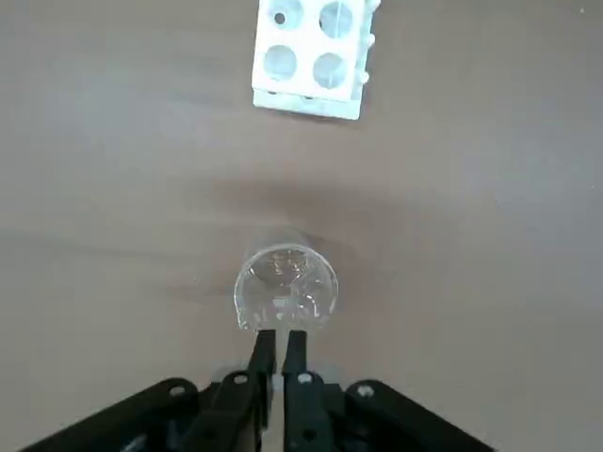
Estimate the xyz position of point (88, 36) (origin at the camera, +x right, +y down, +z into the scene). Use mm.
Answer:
(-184, -167, 310)

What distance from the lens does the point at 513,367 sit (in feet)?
1.424

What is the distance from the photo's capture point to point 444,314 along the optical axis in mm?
408

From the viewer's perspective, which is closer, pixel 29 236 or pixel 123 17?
pixel 123 17

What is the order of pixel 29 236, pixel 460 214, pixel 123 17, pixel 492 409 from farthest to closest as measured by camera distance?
pixel 492 409 > pixel 460 214 > pixel 29 236 > pixel 123 17

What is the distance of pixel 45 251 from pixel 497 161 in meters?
0.456

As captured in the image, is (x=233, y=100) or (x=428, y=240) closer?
(x=233, y=100)

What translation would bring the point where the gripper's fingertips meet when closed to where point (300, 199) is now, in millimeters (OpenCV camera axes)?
(5, -82, 205)

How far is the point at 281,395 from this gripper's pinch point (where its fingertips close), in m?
0.272

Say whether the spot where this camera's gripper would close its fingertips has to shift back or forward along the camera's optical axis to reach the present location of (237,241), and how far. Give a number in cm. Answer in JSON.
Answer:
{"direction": "forward", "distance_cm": 20.5}

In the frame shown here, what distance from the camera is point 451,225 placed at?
1.272 ft

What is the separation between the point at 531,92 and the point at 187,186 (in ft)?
1.175

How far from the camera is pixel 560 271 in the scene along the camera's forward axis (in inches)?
16.41

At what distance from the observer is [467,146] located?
37.3 cm

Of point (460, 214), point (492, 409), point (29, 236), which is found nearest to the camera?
point (29, 236)

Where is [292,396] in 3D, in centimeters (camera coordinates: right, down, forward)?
(-0.3, 4.6, 10.1)

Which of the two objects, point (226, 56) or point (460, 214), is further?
point (460, 214)

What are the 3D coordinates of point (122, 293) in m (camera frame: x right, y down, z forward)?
(-0.177, 0.061, 0.356)

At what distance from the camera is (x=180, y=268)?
1.178 ft

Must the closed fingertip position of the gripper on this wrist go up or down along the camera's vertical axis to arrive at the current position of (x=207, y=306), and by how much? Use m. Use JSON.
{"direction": "down", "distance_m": 0.026}

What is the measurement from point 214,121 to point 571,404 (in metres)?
0.541

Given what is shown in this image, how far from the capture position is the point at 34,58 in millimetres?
308

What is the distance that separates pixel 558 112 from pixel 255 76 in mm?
328

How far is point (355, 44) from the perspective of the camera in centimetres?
24.7

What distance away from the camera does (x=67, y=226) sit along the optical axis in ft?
1.108

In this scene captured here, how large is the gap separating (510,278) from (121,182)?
0.420 m

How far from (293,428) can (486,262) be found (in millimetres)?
381
